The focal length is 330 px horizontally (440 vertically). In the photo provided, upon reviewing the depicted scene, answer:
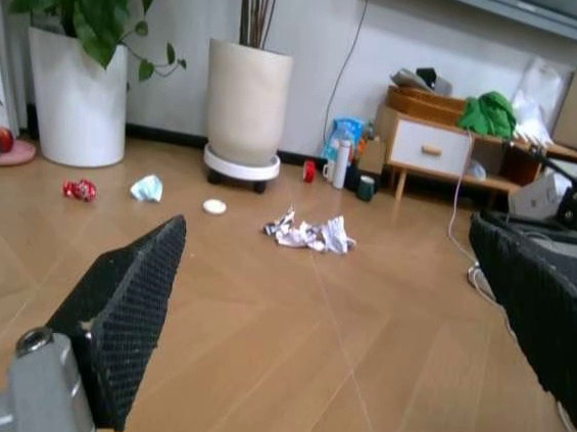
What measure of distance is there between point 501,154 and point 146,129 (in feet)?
7.658

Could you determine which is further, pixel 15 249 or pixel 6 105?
pixel 6 105

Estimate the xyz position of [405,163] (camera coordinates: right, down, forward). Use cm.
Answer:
(68.1, -22.6, 188.9)

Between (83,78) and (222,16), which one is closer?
(83,78)

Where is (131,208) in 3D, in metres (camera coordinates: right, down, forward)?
(-0.599, -0.020, 1.256)

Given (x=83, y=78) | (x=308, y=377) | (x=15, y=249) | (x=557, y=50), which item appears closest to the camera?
(x=308, y=377)

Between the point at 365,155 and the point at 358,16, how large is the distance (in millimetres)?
626

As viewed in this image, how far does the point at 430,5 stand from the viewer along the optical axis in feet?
6.447

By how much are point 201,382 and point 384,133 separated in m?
1.588

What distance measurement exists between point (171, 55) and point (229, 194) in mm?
548

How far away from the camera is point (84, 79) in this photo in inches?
53.48

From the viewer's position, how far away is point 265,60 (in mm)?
1423

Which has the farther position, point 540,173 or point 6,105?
point 540,173

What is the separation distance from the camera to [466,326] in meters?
1.086

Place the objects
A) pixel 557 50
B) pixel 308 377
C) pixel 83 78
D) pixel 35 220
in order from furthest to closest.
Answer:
pixel 557 50
pixel 83 78
pixel 35 220
pixel 308 377

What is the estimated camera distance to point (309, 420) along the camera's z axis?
0.696 metres

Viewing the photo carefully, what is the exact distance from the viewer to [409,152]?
6.144ft

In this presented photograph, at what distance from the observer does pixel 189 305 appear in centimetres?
89.8

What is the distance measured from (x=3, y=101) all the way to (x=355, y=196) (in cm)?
167.6

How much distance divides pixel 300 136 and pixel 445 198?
1.048 metres

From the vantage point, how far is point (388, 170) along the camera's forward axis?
2.173m

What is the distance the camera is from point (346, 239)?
1322 mm

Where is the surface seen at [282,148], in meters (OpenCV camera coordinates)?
(-0.036, -0.320, 2.088)
